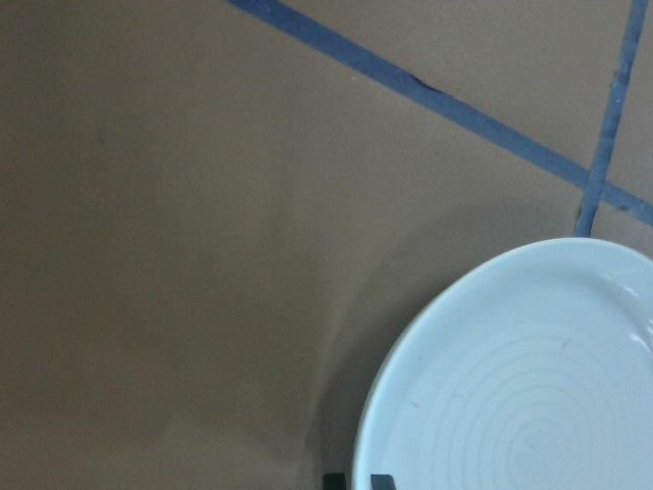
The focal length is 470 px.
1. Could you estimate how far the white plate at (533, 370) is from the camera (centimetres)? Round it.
About 20 cm.
